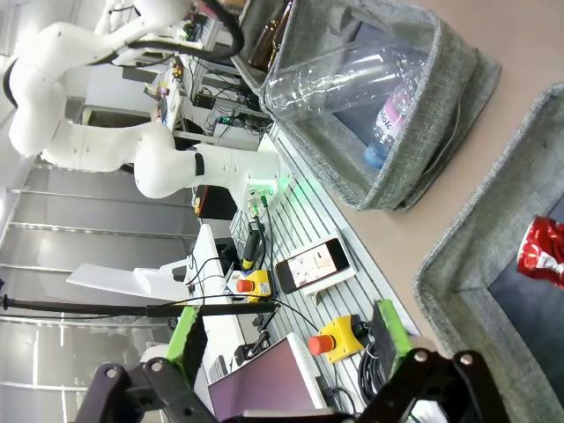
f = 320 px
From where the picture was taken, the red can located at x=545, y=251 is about 0.180 m away.
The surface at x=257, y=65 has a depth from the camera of 0.679 m.
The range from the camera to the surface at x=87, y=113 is 4.865 m.
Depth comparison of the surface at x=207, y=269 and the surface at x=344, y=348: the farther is the surface at x=207, y=269.
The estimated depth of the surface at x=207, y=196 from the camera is 2.441 m.
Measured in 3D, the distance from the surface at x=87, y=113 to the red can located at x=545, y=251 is 6.328 m.
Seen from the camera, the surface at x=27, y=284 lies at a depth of 2.598 m.
